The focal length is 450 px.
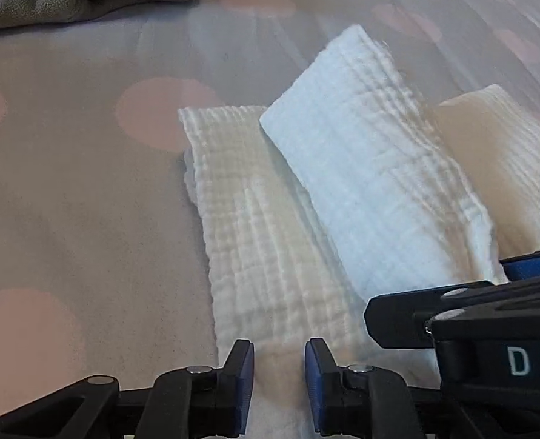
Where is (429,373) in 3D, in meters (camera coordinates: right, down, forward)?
(0.059, 0.057, 0.154)

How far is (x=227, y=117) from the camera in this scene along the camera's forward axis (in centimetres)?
22.2

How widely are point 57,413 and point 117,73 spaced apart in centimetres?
26.4

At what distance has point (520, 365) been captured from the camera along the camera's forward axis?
0.07 m

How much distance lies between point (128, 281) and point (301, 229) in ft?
0.27

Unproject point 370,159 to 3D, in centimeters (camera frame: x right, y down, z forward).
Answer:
(3.6, -2.2, 15.9)

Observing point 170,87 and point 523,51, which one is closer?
point 170,87

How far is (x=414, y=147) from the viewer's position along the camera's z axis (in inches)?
6.09

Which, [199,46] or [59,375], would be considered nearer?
[59,375]

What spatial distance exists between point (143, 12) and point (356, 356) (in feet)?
1.09

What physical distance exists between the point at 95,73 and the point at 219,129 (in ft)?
0.46

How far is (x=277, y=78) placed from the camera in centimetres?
30.8

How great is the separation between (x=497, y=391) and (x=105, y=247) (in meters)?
0.18

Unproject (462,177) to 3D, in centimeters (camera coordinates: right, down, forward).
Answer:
(6.8, -1.6, 15.0)

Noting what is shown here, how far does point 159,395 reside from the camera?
88 millimetres

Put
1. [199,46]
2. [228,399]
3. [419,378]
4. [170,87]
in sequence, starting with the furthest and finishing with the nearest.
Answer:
[199,46]
[170,87]
[419,378]
[228,399]

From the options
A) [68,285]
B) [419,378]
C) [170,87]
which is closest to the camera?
[419,378]

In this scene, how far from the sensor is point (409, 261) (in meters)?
0.14

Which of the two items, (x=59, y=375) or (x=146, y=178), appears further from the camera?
(x=146, y=178)

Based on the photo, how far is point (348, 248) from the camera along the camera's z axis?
0.531 ft

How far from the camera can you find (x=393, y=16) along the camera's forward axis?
413 millimetres

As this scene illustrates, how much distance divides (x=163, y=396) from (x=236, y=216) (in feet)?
0.38

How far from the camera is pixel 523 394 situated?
0.07 metres
